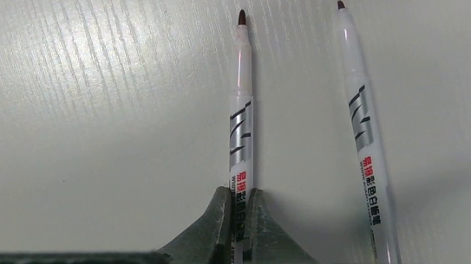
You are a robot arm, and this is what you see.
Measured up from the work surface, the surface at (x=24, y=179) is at 0.0 cm.
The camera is 14.7 cm above the work surface.
